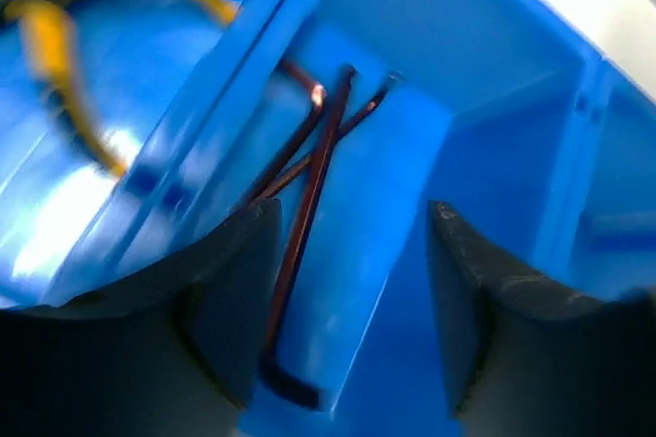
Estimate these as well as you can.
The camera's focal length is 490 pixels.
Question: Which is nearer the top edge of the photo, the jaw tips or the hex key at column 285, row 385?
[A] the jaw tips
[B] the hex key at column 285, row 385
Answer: A

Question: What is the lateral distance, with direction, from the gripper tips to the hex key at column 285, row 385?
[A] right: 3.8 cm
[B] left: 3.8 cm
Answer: B

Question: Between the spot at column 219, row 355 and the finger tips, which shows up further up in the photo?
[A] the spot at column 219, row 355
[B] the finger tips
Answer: B

